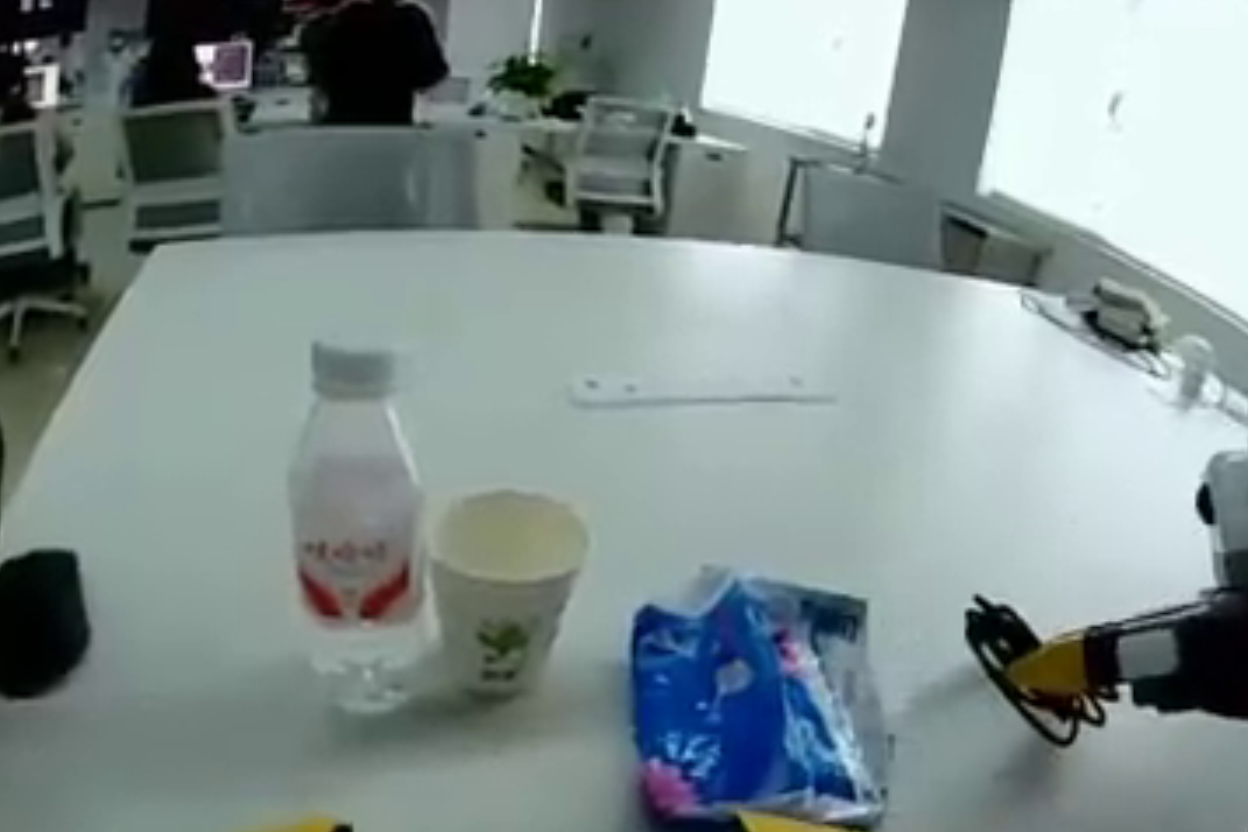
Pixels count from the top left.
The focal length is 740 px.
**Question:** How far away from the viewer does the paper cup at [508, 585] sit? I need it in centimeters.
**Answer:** 30.1 cm

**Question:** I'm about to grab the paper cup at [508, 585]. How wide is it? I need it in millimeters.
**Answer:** 58 mm

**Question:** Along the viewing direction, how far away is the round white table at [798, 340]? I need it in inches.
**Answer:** 33.3 in

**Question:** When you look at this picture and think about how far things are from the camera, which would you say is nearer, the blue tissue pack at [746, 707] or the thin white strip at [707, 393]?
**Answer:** The blue tissue pack

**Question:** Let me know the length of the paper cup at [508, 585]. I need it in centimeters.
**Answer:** 9.6 cm

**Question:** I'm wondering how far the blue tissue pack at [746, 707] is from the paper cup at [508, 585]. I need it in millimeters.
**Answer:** 120 mm

